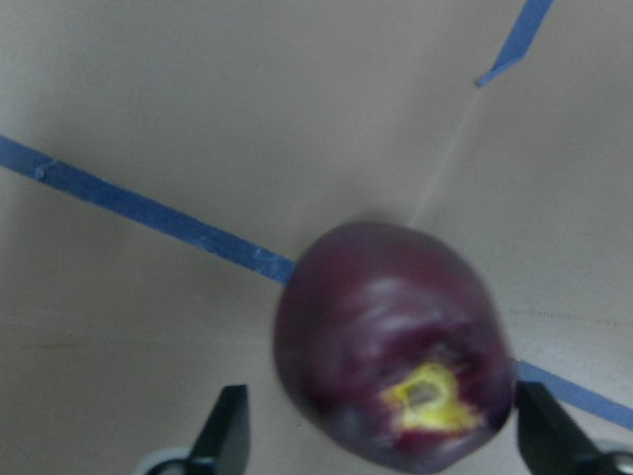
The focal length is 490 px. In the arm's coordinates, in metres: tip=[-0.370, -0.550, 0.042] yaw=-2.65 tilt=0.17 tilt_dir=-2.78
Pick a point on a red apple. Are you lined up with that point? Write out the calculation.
Red apple: pixel (392, 353)
Where the gripper would land: (379, 398)
Gap right in the image ≈ -0.002 m
Gap up in the image ≈ 0.025 m
Image right, in the arm's axes = (cos(yaw), sin(yaw)) = (cos(-2.65), sin(-2.65)) = (-0.882, -0.472)
Image up, in the arm's axes = (-sin(yaw), cos(yaw)) = (0.472, -0.882)
Move = gap right × image right + gap up × image up = -0.002 × (-0.882, -0.472) + 0.025 × (0.472, -0.882) = (0.014, -0.021) m
New position = tip + move = (-0.370, -0.550) + (0.014, -0.021) = (-0.356, -0.571) m
Distance to move = √(0.014² + (-0.021)²) = 0.025 m
Lined up (within 0.02 m)? 0.025 ≥ 0.02, so no
